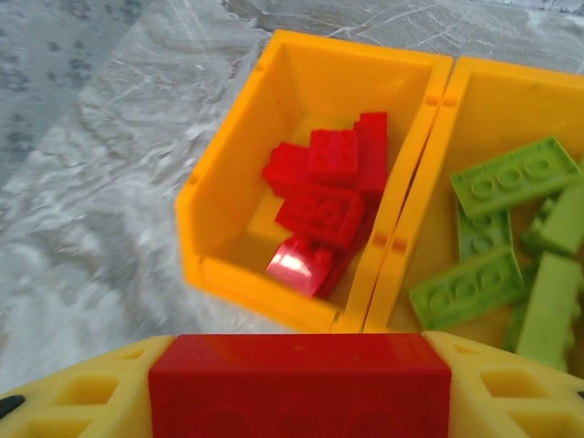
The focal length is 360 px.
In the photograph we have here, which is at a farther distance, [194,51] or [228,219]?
[194,51]

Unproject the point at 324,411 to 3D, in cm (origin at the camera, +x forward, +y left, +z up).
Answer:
(6.6, -0.6, -3.6)

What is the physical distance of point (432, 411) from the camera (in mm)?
64

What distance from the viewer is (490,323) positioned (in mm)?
214

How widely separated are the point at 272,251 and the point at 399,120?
133 mm

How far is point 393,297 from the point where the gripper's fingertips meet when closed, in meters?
0.090

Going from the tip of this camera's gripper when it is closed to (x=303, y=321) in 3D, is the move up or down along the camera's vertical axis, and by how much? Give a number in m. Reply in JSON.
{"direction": "down", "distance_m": 0.023}

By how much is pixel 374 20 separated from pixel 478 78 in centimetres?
17.7

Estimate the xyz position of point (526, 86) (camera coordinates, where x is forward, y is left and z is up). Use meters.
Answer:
(0.193, -0.128, 0.073)

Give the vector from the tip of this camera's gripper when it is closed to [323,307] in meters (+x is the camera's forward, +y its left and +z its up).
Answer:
(0.106, -0.016, -0.014)

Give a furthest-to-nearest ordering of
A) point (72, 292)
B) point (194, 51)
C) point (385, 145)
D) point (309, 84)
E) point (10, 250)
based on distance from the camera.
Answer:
1. point (194, 51)
2. point (10, 250)
3. point (72, 292)
4. point (309, 84)
5. point (385, 145)

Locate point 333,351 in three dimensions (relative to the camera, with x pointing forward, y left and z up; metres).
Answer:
(0.074, -0.008, -0.027)

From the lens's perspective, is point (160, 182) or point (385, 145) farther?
point (160, 182)

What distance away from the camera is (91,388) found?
0.219ft

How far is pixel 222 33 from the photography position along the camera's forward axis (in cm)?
37.5

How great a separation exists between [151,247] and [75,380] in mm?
235

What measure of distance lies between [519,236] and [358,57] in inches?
6.03

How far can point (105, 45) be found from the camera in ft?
1.530

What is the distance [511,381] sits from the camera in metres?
0.066

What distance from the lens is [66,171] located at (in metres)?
0.344

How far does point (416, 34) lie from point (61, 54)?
40.4cm

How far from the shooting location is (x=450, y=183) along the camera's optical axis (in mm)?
254

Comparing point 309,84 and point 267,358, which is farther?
point 309,84

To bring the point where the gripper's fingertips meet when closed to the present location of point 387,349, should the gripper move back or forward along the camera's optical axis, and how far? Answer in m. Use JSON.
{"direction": "back", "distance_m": 0.017}

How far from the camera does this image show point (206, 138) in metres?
0.323

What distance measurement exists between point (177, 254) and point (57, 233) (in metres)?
0.124

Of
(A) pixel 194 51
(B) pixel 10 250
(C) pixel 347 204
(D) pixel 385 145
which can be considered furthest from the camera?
(A) pixel 194 51
